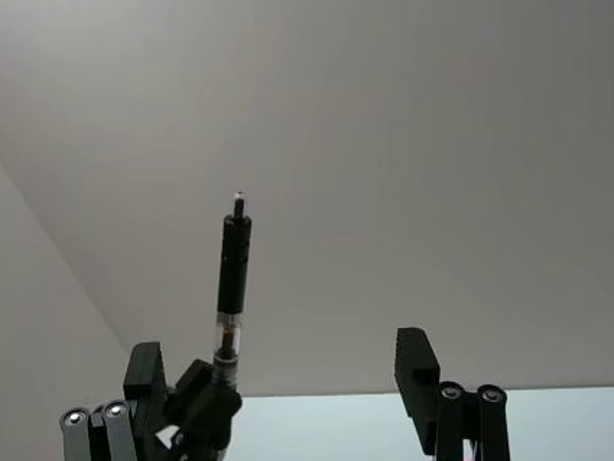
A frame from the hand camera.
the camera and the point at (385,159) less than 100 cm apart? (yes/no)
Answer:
yes
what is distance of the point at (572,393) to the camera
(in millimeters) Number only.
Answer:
593
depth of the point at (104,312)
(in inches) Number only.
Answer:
40.3
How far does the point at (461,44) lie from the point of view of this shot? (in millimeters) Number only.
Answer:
466
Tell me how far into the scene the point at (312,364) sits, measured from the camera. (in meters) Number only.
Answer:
0.793
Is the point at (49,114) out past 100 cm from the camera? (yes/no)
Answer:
no
